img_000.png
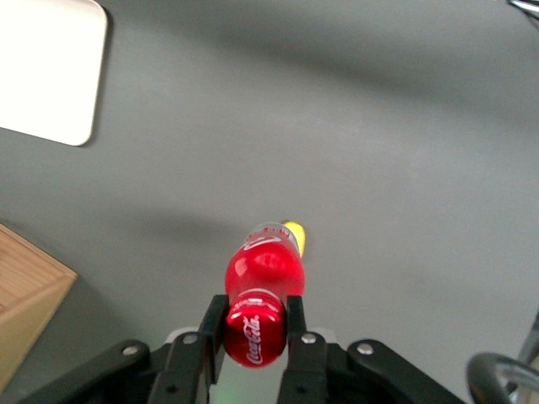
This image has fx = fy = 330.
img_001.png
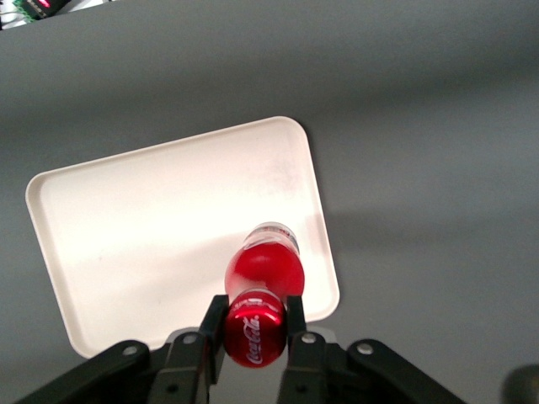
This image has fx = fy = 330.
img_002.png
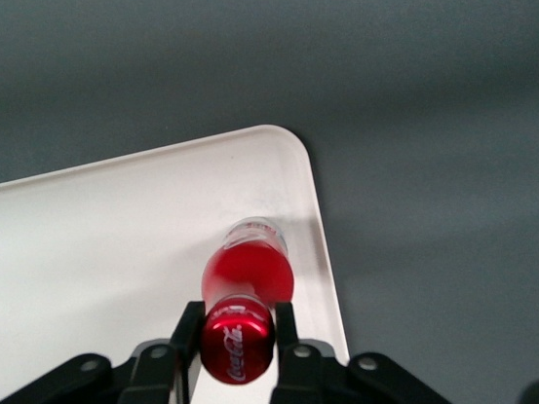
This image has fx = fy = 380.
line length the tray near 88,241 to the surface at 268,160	16.7 centimetres
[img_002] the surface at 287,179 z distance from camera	30.8 centimetres
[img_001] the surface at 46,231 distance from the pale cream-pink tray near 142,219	13.6 centimetres
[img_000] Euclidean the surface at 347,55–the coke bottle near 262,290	56.2 centimetres
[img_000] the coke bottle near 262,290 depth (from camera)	13.7 centimetres
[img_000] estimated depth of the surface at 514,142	60.7 centimetres
